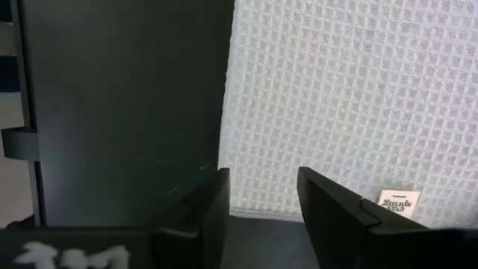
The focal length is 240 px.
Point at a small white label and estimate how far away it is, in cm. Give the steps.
Position in the image: (394, 201)
Edges: (380, 193), (415, 205)
Span in the image = √((415 - 380)² + (205 - 193)²) = 37 px
Actual span ≈ 2.7 cm
Depth = focal length × actual span / span in the image = 240 × 2.7 / 37 = 17.5 cm
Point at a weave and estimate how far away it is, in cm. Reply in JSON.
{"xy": [337, 97], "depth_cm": 16.5}
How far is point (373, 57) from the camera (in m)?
0.157
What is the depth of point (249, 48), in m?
0.165
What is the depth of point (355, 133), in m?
0.168
